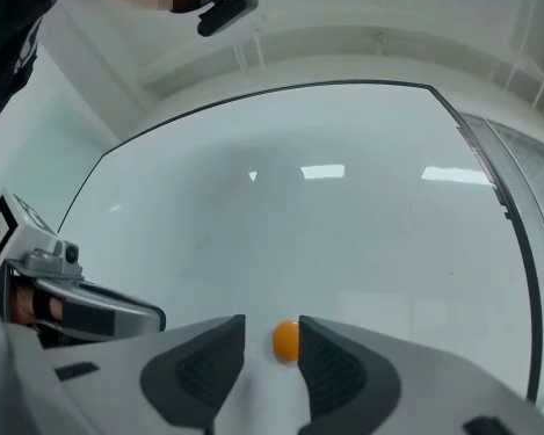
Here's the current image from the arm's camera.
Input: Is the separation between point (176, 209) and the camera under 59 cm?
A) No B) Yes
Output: B
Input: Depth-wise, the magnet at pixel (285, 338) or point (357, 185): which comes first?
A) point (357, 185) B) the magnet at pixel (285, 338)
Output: B
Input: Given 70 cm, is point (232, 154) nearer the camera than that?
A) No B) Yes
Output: B
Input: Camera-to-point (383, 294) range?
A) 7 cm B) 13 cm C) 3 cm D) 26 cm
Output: B
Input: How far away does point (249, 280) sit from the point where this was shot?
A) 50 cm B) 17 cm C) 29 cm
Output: B
